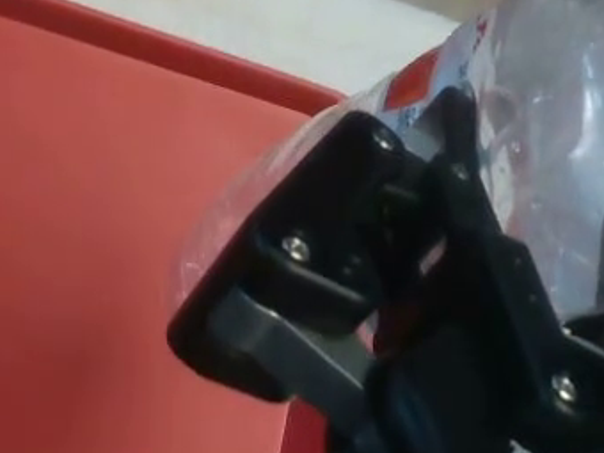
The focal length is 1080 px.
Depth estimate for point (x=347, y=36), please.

50.3 centimetres

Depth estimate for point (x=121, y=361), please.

44.8 centimetres

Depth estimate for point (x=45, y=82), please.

45.6 centimetres

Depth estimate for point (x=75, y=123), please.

45.8 centimetres

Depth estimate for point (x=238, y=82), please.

48.0 centimetres

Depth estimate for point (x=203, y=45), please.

48.1 centimetres

